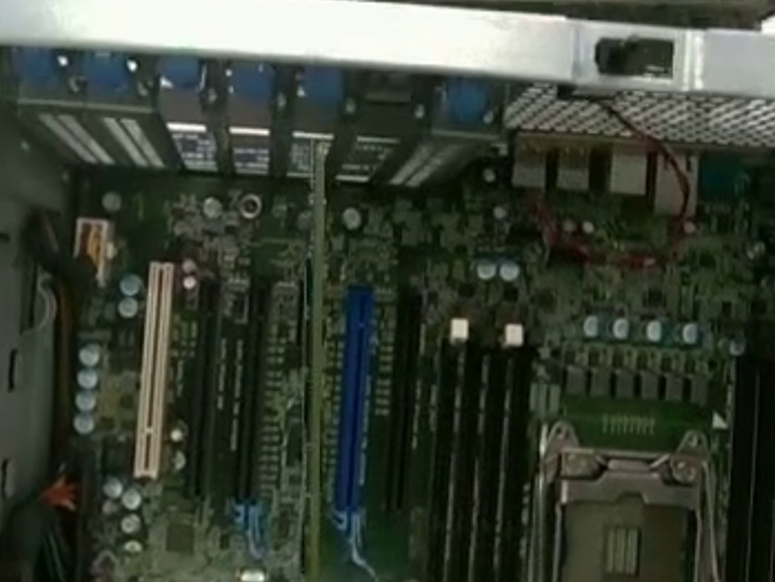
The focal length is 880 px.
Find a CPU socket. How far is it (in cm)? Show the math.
Position in the image: (620, 518)
Opposite edges: (529, 545), (713, 554)
Size in pixels = √((713 − 529)² + (554 − 545)²) = 184 px
True size ≈ 7.7 cm
Distance = focal length × true size ÷ size in pixels = 880 × 7.7 ÷ 184 = 36.8 cm
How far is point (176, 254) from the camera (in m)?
0.366
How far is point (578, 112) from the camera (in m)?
0.284
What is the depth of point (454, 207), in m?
0.367
